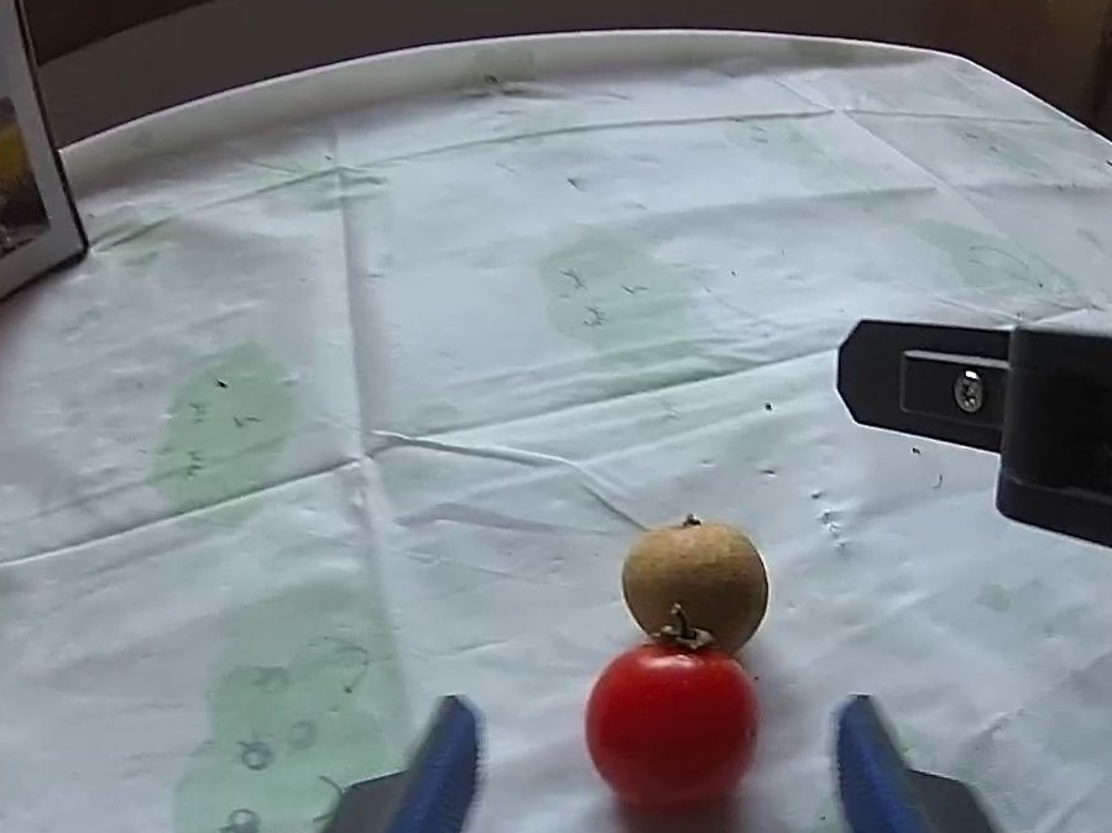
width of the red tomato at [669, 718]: 27 mm
